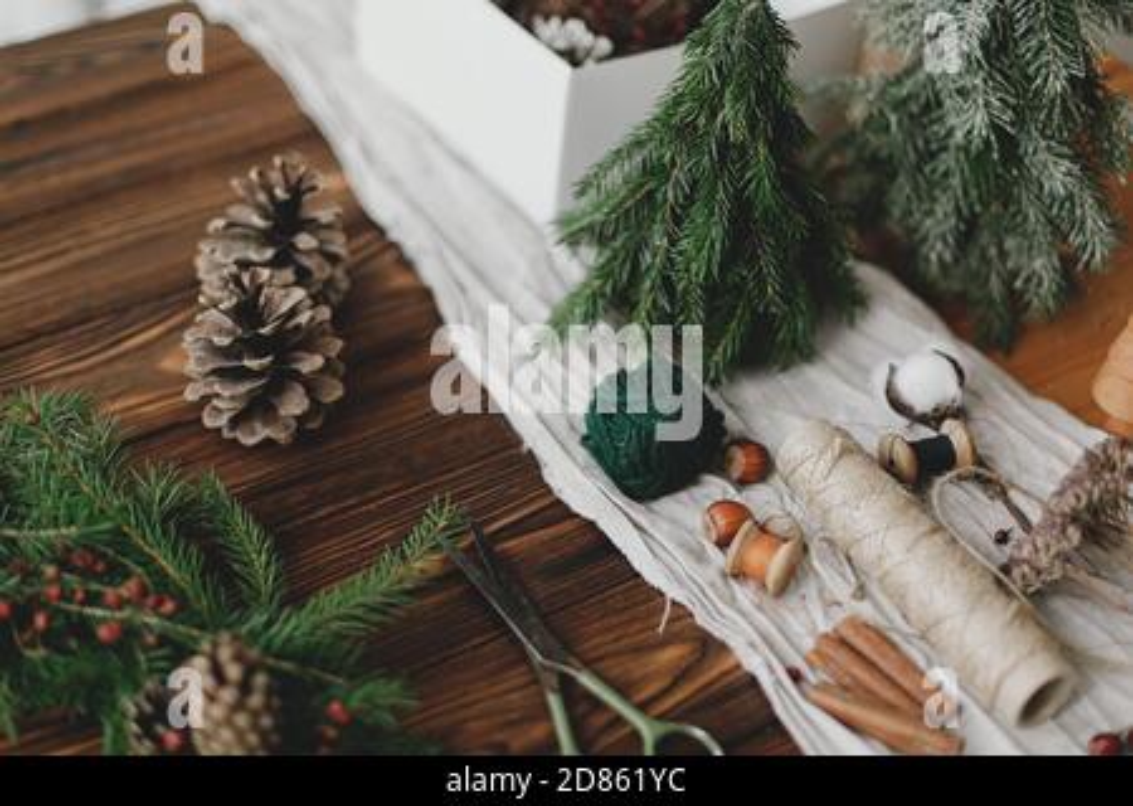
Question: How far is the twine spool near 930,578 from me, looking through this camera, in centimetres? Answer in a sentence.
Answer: The twine spool near 930,578 sits 89.0cm from the camera.

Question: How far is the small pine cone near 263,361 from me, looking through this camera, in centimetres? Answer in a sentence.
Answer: The small pine cone near 263,361 sits 94.5cm from the camera.

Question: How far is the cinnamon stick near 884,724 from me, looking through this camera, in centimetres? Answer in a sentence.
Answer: The cinnamon stick near 884,724 sits 86.1cm from the camera.

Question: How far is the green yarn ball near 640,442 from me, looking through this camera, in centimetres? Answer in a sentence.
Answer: The green yarn ball near 640,442 sits 94.1cm from the camera.

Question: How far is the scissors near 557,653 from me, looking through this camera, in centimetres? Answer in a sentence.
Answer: The scissors near 557,653 sits 88.2cm from the camera.

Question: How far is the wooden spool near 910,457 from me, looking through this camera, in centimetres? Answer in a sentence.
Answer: The wooden spool near 910,457 sits 94.8cm from the camera.

